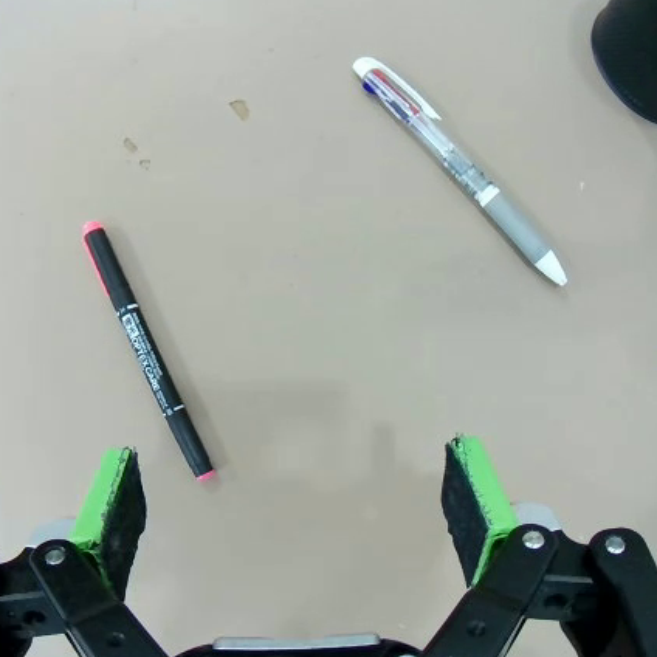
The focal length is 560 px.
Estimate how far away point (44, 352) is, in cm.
26.5
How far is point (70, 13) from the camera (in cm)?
28.8
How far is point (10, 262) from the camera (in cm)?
27.4
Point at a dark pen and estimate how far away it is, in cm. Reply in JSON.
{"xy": [147, 354], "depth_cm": 24.8}
